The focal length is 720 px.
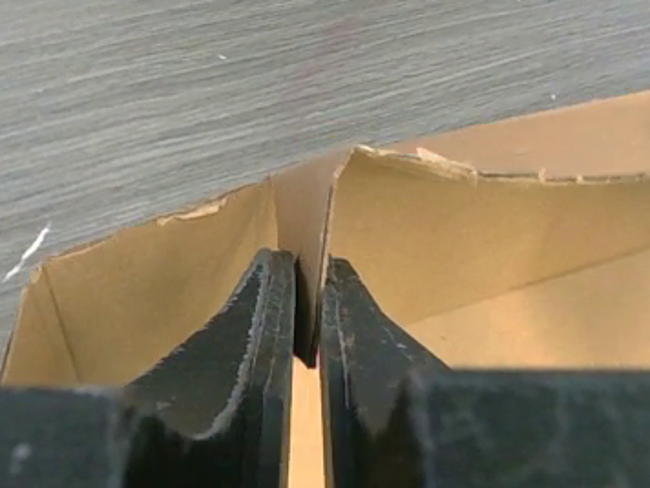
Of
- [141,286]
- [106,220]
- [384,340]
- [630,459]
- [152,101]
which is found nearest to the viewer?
[630,459]

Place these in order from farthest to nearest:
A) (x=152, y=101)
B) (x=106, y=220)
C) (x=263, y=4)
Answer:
(x=263, y=4)
(x=152, y=101)
(x=106, y=220)

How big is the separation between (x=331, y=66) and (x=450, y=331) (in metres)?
0.138

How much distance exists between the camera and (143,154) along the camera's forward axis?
0.909 ft

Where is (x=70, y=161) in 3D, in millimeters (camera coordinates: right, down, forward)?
(-97, -31, 270)

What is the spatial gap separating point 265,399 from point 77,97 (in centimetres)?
23.2

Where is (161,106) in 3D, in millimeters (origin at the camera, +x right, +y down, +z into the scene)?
(-66, -55, 286)

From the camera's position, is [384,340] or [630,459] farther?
[384,340]

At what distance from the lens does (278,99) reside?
299mm

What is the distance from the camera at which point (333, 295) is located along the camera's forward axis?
0.393 ft

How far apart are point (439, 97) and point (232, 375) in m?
0.250

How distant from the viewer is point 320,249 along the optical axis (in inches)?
5.08

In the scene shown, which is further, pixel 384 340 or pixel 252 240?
pixel 252 240

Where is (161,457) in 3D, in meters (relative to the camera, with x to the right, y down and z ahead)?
(-0.009, 0.012, 0.041)

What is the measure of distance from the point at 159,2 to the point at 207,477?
0.291 m

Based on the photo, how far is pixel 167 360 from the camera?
9.2cm

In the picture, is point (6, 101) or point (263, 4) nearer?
point (6, 101)

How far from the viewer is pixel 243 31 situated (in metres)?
0.308

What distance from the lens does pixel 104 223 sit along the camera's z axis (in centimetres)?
26.4

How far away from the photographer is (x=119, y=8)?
300mm

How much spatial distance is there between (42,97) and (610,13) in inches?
10.85

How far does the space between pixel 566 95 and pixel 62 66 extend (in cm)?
22.4

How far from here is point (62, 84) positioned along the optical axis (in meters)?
0.281
